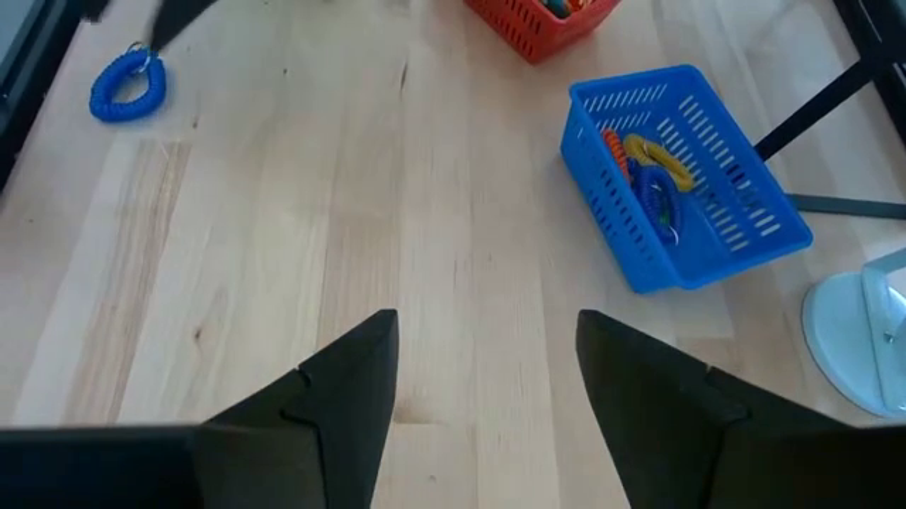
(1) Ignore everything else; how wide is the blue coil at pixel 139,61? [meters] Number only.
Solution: 0.057
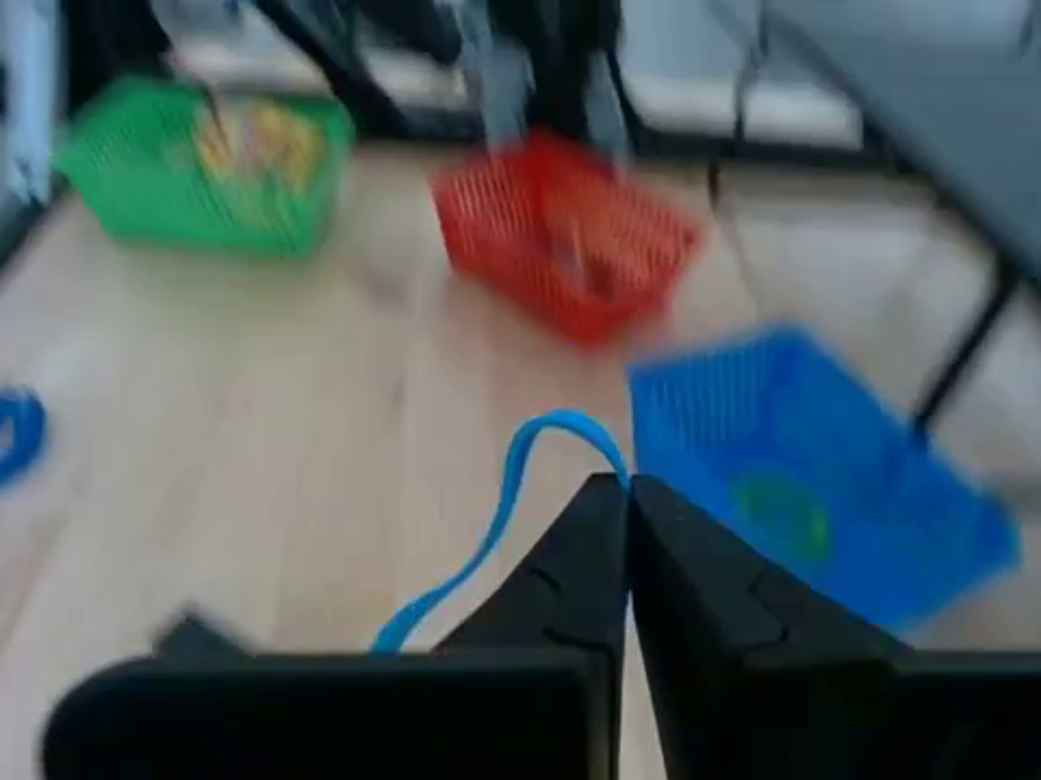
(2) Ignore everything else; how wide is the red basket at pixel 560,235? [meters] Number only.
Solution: 0.162
